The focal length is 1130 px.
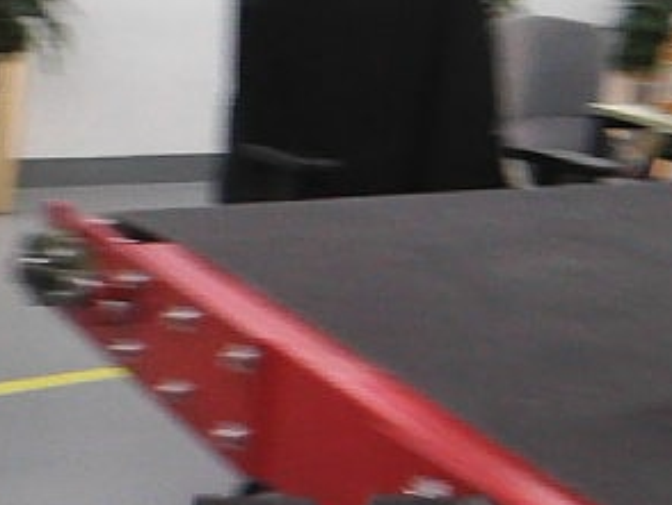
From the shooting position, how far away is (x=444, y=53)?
2035mm

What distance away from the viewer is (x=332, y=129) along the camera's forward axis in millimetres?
1951

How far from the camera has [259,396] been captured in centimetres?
67.3

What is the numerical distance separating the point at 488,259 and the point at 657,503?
0.41 m

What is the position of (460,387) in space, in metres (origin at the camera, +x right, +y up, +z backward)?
(0.078, -0.085, -0.700)

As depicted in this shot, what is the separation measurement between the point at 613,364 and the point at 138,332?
1.068 feet

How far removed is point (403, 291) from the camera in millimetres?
867

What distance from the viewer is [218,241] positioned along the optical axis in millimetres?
956

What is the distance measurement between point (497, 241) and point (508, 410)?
387 mm

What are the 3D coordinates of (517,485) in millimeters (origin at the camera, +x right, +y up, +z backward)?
(86, -110, -526)

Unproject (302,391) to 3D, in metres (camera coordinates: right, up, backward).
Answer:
(-0.019, -0.080, -0.640)

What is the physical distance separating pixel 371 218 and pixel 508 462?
0.53m

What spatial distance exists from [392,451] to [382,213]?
0.56m

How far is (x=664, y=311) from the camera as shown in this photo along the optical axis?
0.88m

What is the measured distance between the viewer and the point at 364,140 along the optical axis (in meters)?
1.97

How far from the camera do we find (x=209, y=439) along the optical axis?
706 mm

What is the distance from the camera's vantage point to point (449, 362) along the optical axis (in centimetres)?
74.0
